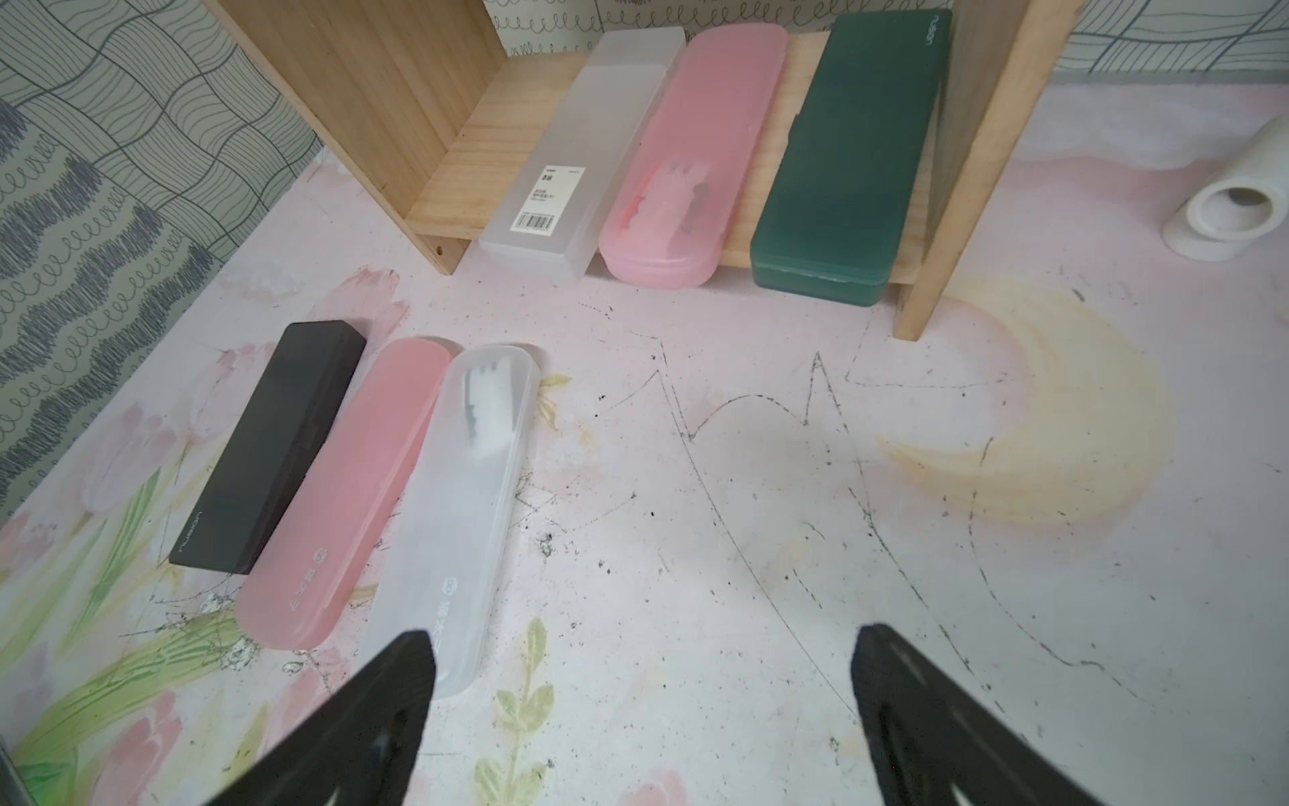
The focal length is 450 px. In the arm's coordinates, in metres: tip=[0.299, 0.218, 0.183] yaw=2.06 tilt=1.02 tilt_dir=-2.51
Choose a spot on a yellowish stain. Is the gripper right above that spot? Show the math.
Yellowish stain: pixel (1081, 457)
Going straight down, the gripper lands at: (711, 671)
Error right in the image ≈ 0.203 m
Error up in the image ≈ 0.092 m
Image right, in the arm's axes = (cos(yaw), sin(yaw)) = (cos(2.06), sin(2.06)) = (-0.470, 0.883)
Image up, in the arm's axes = (-sin(yaw), cos(yaw)) = (-0.883, -0.470)
Move = error right × image right + error up × image up = 0.203 × (-0.470, 0.883) + 0.092 × (-0.883, -0.470) = (-0.177, 0.136) m
Goal = tip + move = (0.299, 0.218) + (-0.177, 0.136) = (0.122, 0.354) m
Distance to move = √((-0.177)² + 0.136²) = 0.223 m
Lined up (within 0.02 m)? 0.223 ≥ 0.02, so no
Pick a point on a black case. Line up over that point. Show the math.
Black case: pixel (297, 395)
Going straight down, the gripper lands at: (711, 671)
Error right in the image ≈ -0.318 m
Error up in the image ≈ 0.181 m
Image right, in the arm's axes = (cos(yaw), sin(yaw)) = (cos(2.06), sin(2.06)) = (-0.470, 0.883)
Image up, in the arm's axes = (-sin(yaw), cos(yaw)) = (-0.883, -0.470)
Move = error right × image right + error up × image up = -0.318 × (-0.470, 0.883) + 0.181 × (-0.883, -0.470) = (-0.010, -0.366) m
Goal = tip + move = (0.299, 0.218) + (-0.010, -0.366) = (0.289, -0.148) m
Distance to move = √((-0.010)² + (-0.366)²) = 0.366 m
Lined up already (within 0.02 m)? 0.366 ≥ 0.02, so no
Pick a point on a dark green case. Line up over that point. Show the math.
Dark green case: pixel (826, 242)
Going straight down, the gripper lands at: (711, 671)
Error right in the image ≈ 0.080 m
Error up in the image ≈ 0.174 m
Image right, in the arm's axes = (cos(yaw), sin(yaw)) = (cos(2.06), sin(2.06)) = (-0.470, 0.883)
Image up, in the arm's axes = (-sin(yaw), cos(yaw)) = (-0.883, -0.470)
Move = error right × image right + error up × image up = 0.080 × (-0.470, 0.883) + 0.174 × (-0.883, -0.470) = (-0.191, -0.011) m
Goal = tip + move = (0.299, 0.218) + (-0.191, -0.011) = (0.108, 0.207) m
Distance to move = √((-0.191)² + (-0.011)²) = 0.191 m
Lined up already (within 0.02 m)? 0.191 ≥ 0.02, so no
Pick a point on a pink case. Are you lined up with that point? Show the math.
Pink case: pixel (302, 580)
Going straight down, the gripper lands at: (711, 671)
Error right in the image ≈ -0.264 m
Error up in the image ≈ 0.047 m
Image right, in the arm's axes = (cos(yaw), sin(yaw)) = (cos(2.06), sin(2.06)) = (-0.470, 0.883)
Image up, in the arm's axes = (-sin(yaw), cos(yaw)) = (-0.883, -0.470)
Move = error right × image right + error up × image up = -0.264 × (-0.470, 0.883) + 0.047 × (-0.883, -0.470) = (0.083, -0.255) m
Goal = tip + move = (0.299, 0.218) + (0.083, -0.255) = (0.382, -0.037) m
Distance to move = √(0.083² + (-0.255)²) = 0.268 m
Lined up (within 0.02 m)? 0.268 ≥ 0.02, so no
